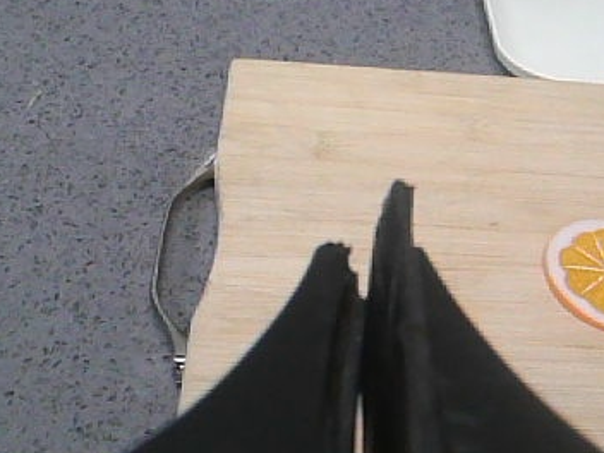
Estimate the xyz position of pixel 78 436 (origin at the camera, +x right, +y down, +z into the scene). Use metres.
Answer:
(-0.076, 0.071, 0.311)

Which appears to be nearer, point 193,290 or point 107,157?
point 193,290

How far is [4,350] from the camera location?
13.02 inches

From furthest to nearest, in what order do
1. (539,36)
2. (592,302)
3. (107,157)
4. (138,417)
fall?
(539,36), (107,157), (592,302), (138,417)

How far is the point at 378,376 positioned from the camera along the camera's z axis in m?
0.107

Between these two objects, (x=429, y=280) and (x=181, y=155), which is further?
(x=181, y=155)

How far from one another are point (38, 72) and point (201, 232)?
134mm

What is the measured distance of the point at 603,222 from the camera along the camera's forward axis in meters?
0.370

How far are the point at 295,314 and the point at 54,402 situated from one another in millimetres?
238

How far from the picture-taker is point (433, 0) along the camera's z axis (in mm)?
503

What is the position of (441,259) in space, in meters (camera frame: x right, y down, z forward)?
(0.059, 0.014, 0.354)

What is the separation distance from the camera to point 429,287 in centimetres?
10.7

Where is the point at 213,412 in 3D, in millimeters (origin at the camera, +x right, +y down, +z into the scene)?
(-8, 16, 79)

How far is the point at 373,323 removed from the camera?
0.388 feet

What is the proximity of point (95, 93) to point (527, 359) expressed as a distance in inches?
9.57

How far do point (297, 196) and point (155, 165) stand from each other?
0.237 feet

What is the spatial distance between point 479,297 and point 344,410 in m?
0.260

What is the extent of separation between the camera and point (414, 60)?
1.515 feet

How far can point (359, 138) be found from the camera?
1.299ft

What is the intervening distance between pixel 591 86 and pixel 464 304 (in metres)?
0.170

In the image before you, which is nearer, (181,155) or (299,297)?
(299,297)

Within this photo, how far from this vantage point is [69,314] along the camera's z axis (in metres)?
0.342

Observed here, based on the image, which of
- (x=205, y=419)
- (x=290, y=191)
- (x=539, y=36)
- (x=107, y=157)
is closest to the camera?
(x=205, y=419)
